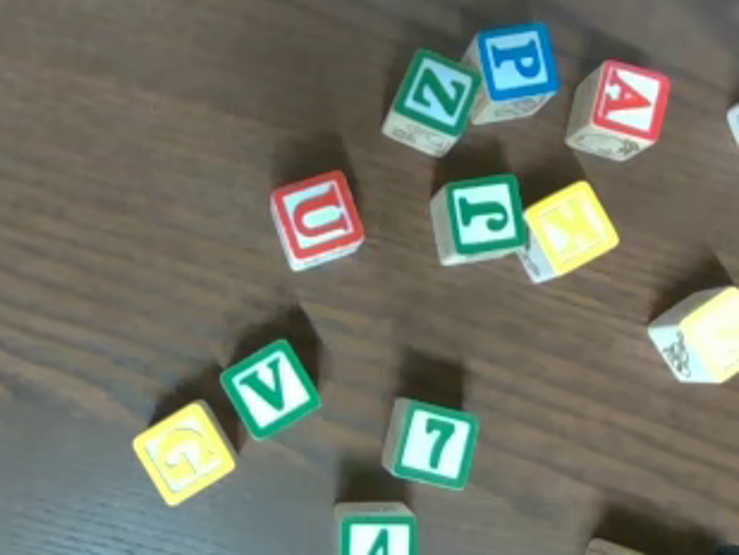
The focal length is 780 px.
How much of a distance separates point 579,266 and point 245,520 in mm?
183

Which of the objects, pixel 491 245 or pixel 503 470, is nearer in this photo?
pixel 491 245

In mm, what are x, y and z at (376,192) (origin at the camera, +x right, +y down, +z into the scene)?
(2, -37, 345)

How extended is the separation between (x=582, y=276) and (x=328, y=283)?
11.3 centimetres

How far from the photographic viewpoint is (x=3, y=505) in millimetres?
309

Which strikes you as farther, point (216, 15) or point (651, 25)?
point (651, 25)

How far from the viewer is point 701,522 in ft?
1.139

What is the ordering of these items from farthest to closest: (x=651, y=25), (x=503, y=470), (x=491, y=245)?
(x=651, y=25)
(x=503, y=470)
(x=491, y=245)

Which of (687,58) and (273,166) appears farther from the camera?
(687,58)

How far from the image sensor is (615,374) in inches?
13.76

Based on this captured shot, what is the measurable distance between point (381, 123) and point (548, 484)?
0.571 feet

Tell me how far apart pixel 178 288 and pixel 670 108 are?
0.236 metres

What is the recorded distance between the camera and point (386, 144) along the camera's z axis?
0.348 meters

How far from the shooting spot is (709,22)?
37.5 cm

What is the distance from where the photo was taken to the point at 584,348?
349 millimetres

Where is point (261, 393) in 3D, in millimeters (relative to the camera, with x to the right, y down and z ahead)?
(-42, 45, 298)

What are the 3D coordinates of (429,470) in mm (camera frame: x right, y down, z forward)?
(23, 75, 304)

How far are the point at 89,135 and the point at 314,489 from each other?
18.1cm

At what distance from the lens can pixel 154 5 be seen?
343 millimetres

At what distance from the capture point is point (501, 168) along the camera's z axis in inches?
13.93

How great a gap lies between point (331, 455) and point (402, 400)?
0.134 ft

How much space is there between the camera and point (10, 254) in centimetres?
32.1

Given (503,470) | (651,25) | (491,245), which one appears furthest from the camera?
(651,25)
